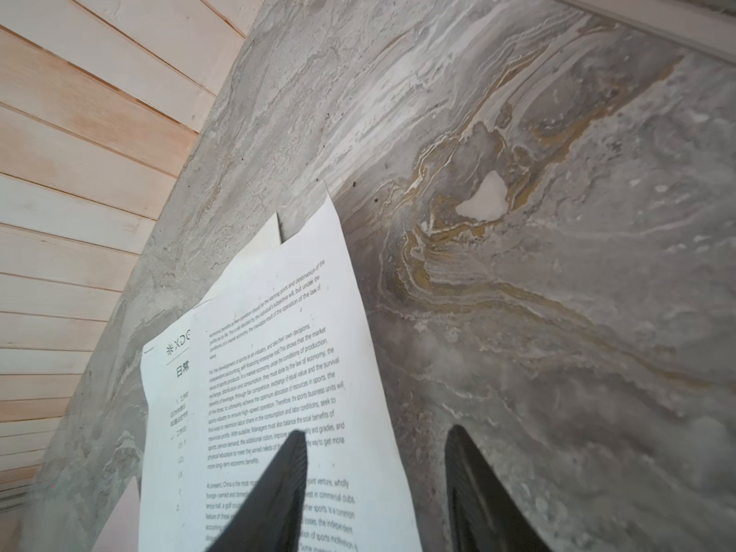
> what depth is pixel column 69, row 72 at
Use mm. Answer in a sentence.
Pixel column 69, row 72 has a depth from the camera of 299 mm.
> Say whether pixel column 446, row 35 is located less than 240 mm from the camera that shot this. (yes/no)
yes
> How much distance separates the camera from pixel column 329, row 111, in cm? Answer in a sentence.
Pixel column 329, row 111 has a depth from the camera of 20 cm.
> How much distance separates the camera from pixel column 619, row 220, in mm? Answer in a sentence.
Pixel column 619, row 220 sits 99 mm from the camera.
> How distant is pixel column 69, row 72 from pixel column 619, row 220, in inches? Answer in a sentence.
Measured point to point, pixel column 619, row 220 and pixel column 69, row 72 are 18 in apart.
